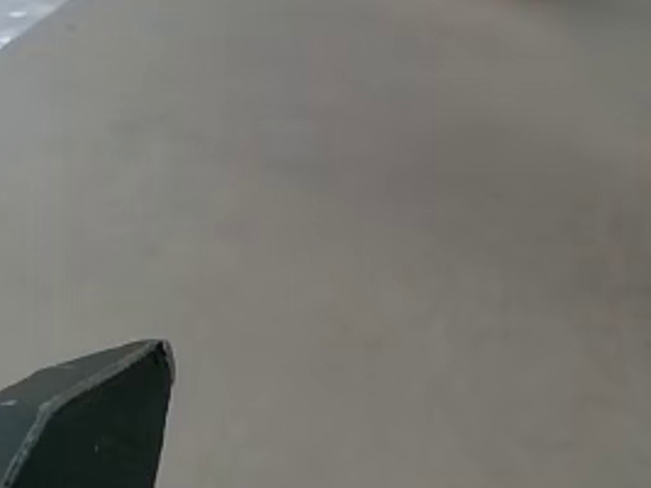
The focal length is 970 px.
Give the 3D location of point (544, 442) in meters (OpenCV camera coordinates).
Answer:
(0.055, 0.050, 0.234)

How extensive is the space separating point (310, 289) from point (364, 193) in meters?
0.049

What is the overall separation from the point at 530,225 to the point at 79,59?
0.177 meters

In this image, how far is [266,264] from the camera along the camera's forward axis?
0.278m

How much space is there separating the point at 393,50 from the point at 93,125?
12.2 cm

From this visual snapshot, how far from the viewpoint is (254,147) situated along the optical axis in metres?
0.325

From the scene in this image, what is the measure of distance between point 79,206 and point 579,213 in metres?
0.156

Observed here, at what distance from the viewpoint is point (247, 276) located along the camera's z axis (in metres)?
0.274

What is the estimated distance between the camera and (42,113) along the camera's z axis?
33.7 cm

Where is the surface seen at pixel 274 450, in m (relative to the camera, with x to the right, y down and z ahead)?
(-0.012, 0.049, 0.227)

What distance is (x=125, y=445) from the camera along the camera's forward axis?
9.0 centimetres

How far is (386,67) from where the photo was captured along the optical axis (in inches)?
14.70

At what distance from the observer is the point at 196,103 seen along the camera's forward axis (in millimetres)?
344

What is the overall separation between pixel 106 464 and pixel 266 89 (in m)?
0.279

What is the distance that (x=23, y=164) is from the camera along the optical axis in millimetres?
314

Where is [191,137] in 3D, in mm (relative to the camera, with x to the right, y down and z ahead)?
(-44, -35, 328)

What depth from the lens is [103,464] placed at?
0.277 feet
